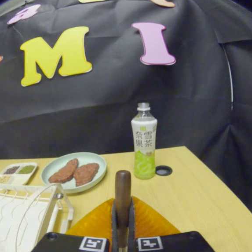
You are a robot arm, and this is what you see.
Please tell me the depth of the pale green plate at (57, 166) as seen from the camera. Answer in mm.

about 436 mm

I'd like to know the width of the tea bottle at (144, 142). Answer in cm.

about 4.8 cm

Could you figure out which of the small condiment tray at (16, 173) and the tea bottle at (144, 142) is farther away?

the small condiment tray

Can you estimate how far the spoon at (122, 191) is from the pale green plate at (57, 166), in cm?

about 38.7 cm

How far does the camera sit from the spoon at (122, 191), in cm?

about 11.9 cm

